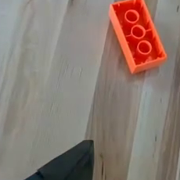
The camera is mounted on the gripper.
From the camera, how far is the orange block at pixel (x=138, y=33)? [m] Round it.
About 0.24 m.

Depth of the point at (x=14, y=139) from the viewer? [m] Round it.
About 0.23 m.

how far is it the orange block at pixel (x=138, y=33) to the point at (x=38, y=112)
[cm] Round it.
About 12 cm.

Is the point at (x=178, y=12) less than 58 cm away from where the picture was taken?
Yes.

